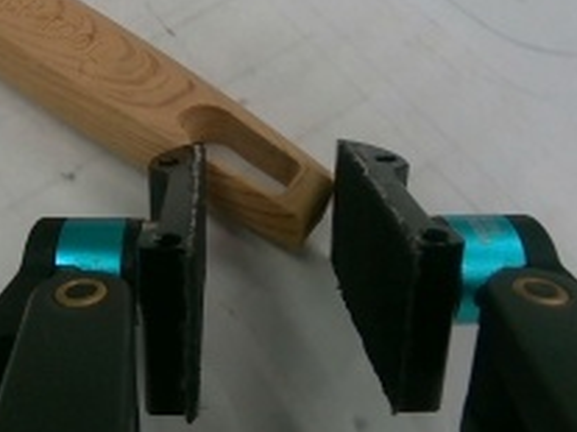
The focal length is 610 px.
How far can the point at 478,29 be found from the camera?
139 mm

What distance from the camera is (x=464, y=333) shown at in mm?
96

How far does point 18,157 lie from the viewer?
11.6cm

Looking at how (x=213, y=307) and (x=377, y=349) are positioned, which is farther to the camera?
(x=213, y=307)

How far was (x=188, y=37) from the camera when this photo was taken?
0.13 metres

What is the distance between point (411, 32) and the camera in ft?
0.45

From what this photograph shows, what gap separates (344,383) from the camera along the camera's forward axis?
10.5cm

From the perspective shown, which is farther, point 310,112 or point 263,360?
point 310,112

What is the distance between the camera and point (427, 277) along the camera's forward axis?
72 millimetres

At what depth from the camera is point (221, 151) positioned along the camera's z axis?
0.332 ft

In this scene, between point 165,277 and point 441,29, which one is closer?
point 165,277

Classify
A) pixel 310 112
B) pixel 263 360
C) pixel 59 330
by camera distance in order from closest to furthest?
pixel 59 330 → pixel 263 360 → pixel 310 112

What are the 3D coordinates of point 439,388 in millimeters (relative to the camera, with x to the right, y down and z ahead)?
(18, 21, 79)

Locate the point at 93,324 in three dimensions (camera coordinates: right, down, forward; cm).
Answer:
(-2.0, 1.1, 6.0)

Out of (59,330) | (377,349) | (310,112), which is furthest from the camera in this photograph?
(310,112)

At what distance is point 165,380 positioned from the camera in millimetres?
73

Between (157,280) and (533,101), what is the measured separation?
3.80 inches

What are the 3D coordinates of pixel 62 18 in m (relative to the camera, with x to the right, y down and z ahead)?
(-0.044, -0.038, 0.111)

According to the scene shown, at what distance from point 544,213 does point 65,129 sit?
0.312 feet

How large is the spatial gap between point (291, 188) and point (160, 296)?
0.112 ft

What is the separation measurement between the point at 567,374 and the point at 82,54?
0.09 m

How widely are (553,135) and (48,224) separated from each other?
0.331 ft
